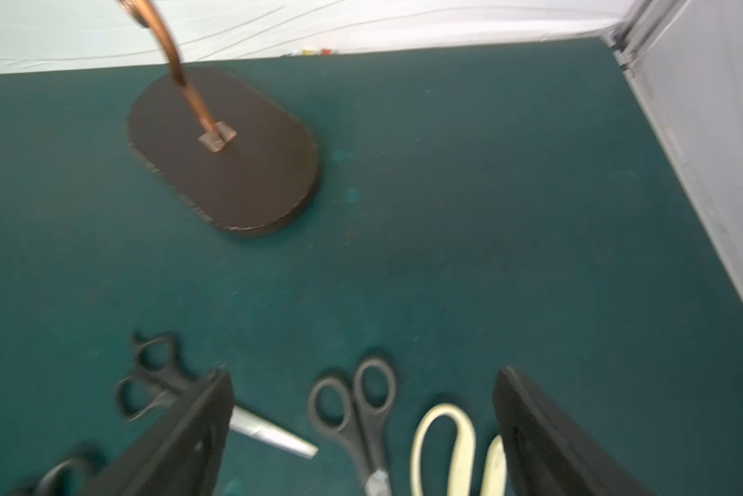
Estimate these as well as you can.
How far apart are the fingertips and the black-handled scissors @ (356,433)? Approx. 6.0 inches
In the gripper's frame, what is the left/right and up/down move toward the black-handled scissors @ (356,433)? Right by 0.2 inches / down by 5.3 inches
